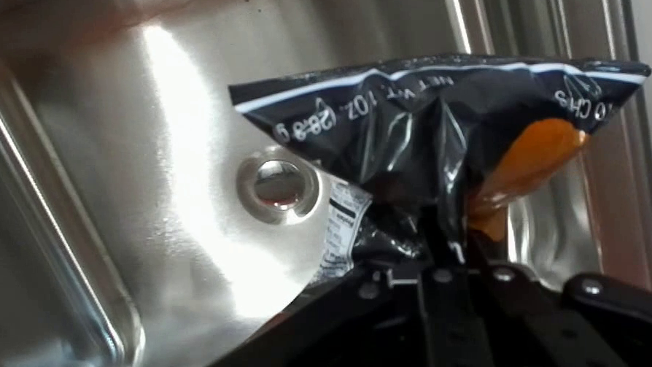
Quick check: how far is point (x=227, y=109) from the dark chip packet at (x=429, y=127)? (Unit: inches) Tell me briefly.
Roughly 12.1 inches.
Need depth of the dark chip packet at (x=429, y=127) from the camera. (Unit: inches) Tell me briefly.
I'd say 5.3 inches.
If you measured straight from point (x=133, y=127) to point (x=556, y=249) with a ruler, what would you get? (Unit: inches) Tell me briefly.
I'd say 13.3 inches.
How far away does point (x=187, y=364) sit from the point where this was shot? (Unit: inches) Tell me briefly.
Around 18.7 inches.
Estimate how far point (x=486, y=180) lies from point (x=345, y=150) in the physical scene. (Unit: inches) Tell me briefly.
Close to 1.5 inches.
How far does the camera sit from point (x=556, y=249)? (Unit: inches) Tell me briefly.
Estimated at 15.1 inches.
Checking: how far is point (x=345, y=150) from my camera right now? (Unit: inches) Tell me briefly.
Maybe 5.3 inches.
